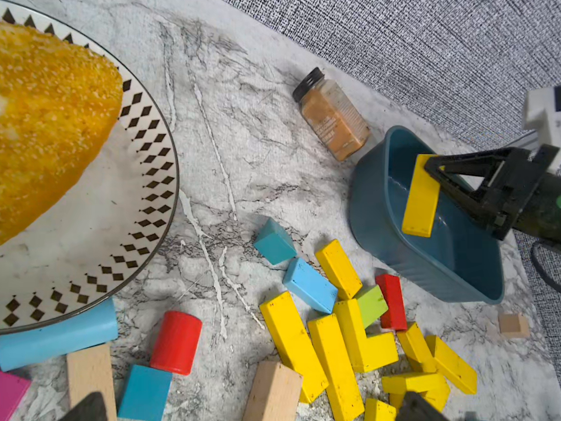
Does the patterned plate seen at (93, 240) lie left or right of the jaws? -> Left.
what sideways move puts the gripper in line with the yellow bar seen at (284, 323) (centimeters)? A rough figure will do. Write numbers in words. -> Right: three centimetres.
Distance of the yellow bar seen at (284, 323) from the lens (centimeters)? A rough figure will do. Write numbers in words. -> Twenty-seven centimetres.
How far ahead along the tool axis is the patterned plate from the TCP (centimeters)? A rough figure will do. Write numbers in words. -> Thirteen centimetres.
